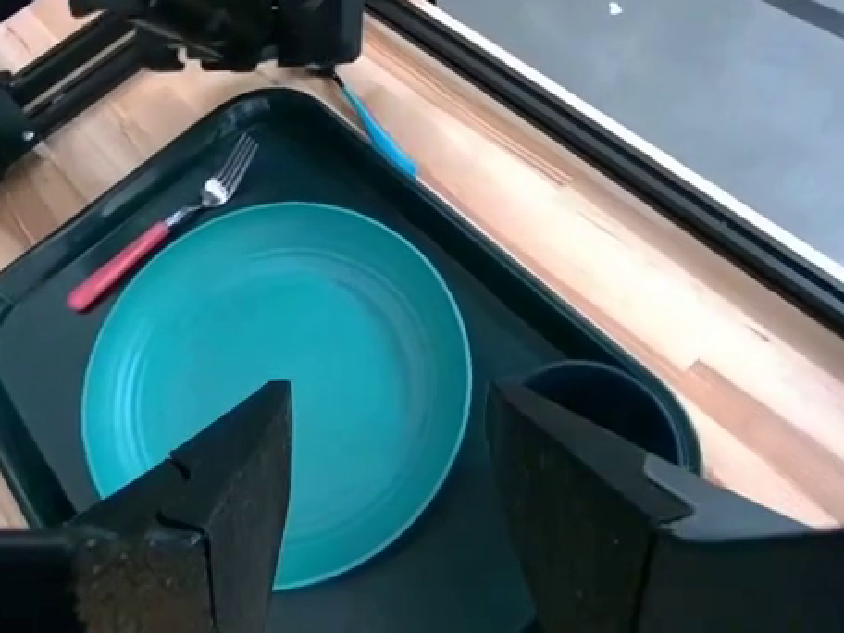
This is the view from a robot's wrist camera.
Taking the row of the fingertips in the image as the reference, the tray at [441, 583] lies below it.
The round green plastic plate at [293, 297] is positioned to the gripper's left.
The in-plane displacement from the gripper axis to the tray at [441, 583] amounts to 5.1 centimetres to the right and 22.3 centimetres down.
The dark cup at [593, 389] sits 23.7 centimetres from the gripper's fingertips.
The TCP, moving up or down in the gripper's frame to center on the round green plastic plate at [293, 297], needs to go 9.4 centimetres down.
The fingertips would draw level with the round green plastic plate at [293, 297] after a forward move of 31.4 centimetres.
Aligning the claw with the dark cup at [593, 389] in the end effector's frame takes 12.2 centimetres to the right and 9.6 centimetres down.
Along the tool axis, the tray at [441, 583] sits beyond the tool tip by 17.5 centimetres.
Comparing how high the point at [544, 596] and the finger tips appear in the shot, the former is lower.
